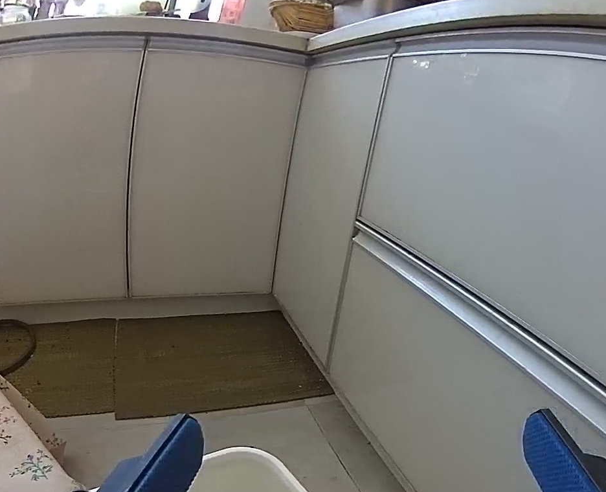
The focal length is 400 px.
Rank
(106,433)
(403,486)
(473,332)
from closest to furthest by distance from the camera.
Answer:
1. (473,332)
2. (403,486)
3. (106,433)

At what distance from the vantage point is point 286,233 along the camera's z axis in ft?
3.405

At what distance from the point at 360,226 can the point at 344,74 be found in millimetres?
334

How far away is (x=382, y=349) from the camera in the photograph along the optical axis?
2.008ft

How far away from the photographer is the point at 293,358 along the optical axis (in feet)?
3.233

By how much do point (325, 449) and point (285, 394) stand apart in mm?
181

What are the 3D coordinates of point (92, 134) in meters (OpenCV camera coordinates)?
(-0.500, -0.276, 0.826)

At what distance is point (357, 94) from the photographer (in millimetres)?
717

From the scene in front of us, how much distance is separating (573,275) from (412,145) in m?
0.314

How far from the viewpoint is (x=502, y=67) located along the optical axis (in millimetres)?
398

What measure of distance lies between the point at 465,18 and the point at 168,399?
85.9cm

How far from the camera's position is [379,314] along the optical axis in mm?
625

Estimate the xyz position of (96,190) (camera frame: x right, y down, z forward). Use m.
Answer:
(-0.503, -0.150, 0.874)

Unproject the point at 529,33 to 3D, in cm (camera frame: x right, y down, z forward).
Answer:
(24.1, -25.6, 35.7)

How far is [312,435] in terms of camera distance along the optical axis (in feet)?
2.406

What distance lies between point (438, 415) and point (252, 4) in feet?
4.924

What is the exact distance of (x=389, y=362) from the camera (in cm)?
59.3

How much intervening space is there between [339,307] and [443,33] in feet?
1.695

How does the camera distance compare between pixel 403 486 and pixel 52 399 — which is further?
pixel 52 399

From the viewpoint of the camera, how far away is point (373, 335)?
63.7cm

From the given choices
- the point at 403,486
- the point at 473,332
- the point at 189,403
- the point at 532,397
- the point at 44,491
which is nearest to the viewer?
the point at 44,491

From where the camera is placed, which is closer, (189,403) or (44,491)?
(44,491)

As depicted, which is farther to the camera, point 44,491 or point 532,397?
point 532,397
